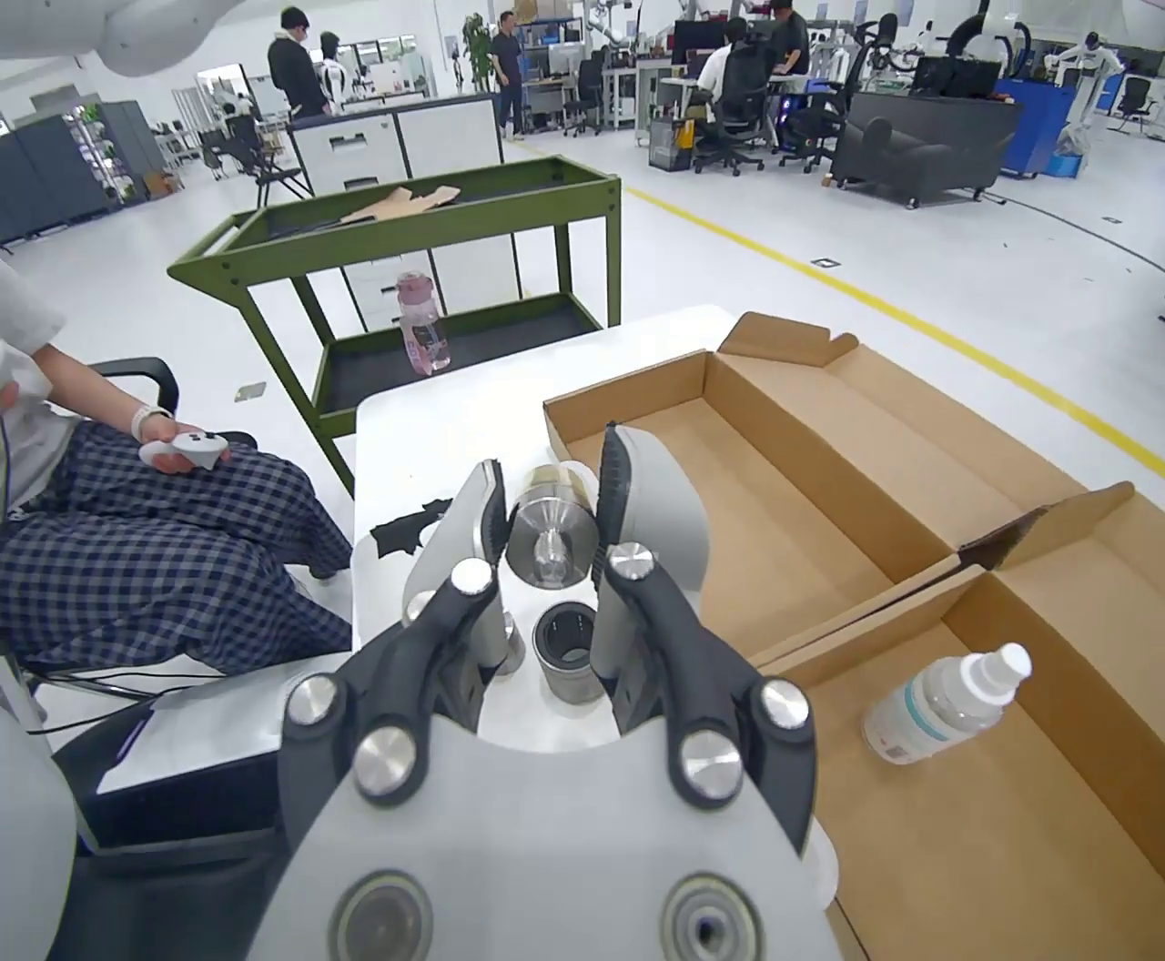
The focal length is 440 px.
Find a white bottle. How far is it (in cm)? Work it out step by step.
Position in the image: (942, 704)
Opposite edges: (930, 664), (968, 739)
Size in the image = √((968 - 930)² + (739 - 664)²) = 84 px
Physical size ≈ 4.0 cm
Depth = focal length × physical size / size in the image = 440 × 4.0 / 84 = 21.0 cm
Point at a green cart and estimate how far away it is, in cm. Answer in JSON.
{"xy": [410, 227], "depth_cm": 68.1}
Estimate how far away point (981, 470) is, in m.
0.428
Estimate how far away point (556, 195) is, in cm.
71.5
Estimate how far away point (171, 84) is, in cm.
412.5
